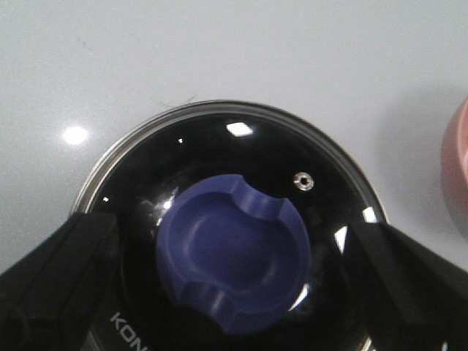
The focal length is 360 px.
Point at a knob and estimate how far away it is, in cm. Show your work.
Pixel: (234, 257)
Opposite edges: (163, 216), (301, 289)
Span in the image = √((301 - 163)² + (289 - 216)²) = 156 px
Real span ≈ 5.8 cm
Depth = focal length · real span / span in the image = 360 · 5.8 / 156 = 13.4 cm
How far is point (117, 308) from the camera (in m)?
0.168
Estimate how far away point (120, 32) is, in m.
0.312
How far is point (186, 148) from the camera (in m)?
0.198
